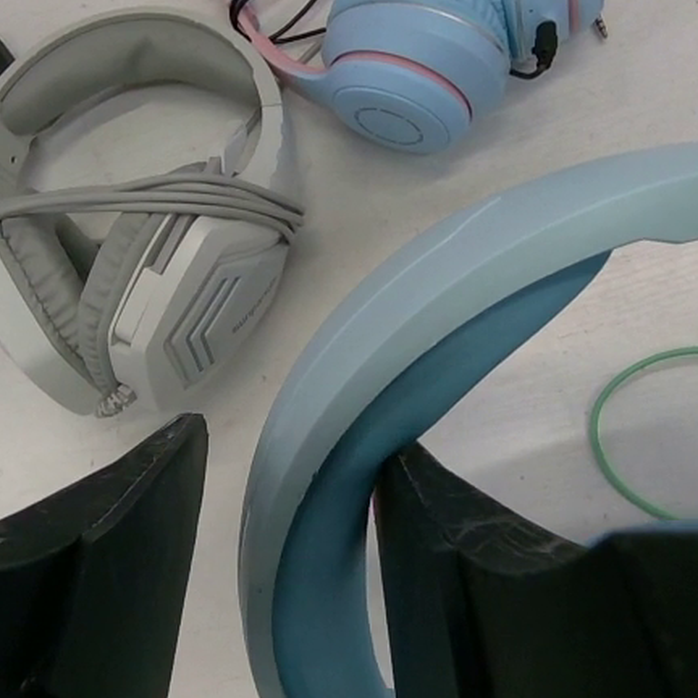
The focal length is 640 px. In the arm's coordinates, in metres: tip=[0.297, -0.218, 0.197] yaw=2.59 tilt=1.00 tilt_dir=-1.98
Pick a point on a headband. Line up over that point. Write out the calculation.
Headband: pixel (482, 241)
Spot straight below the gripper: (285, 429)
Error right in the picture ~ 0.044 m
Error up in the picture ~ 0.031 m
Picture right, in the arm's axes = (cos(yaw), sin(yaw)) = (cos(2.59), sin(2.59)) = (-0.852, 0.524)
Picture up, in the arm's axes = (-sin(yaw), cos(yaw)) = (-0.524, -0.852)
Move = error right * picture right + error up * picture up = 0.044 * (-0.852, 0.524) + 0.031 * (-0.524, -0.852) = (-0.054, -0.003) m
Goal = tip + move = (0.297, -0.218) + (-0.054, -0.003) = (0.243, -0.221) m
Distance to move = sqrt((-0.054)**2 + (-0.003)**2) = 0.054 m
Lined up before moving (within 0.02 m)? 0.054 >= 0.02, so no
